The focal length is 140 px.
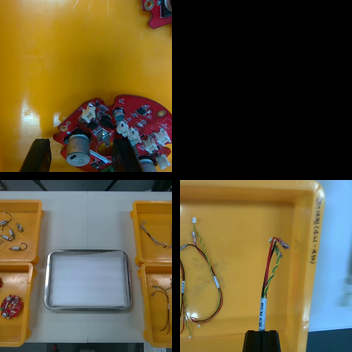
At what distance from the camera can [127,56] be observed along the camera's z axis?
0.094 m

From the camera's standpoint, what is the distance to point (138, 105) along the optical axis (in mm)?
94

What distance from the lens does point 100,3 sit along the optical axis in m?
0.078

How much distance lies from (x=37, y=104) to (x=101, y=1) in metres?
0.079

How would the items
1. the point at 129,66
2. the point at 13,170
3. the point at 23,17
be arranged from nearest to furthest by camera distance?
the point at 23,17
the point at 129,66
the point at 13,170

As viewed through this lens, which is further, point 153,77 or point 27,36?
point 153,77

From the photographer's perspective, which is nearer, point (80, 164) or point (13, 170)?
point (80, 164)

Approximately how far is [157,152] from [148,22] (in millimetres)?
102

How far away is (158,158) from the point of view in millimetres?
121

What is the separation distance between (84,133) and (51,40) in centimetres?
6.9

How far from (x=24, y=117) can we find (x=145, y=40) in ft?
0.329

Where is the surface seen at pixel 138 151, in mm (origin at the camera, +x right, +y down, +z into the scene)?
(41, 52, 116)

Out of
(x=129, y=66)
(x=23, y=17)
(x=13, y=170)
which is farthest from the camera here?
(x=13, y=170)

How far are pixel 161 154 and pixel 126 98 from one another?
6.7 centimetres

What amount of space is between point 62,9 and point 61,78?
0.139 ft

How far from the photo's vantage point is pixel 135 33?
88 mm

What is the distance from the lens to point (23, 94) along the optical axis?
96 mm

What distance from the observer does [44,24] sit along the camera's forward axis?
0.079 metres

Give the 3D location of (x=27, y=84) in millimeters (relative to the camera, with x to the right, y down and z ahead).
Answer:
(-39, -1, 93)

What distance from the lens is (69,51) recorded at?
8.8cm

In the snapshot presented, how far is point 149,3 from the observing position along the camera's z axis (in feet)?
0.256

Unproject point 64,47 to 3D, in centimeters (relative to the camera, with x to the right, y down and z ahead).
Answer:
(-1.4, -2.4, 8.6)

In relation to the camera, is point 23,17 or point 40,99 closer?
point 23,17
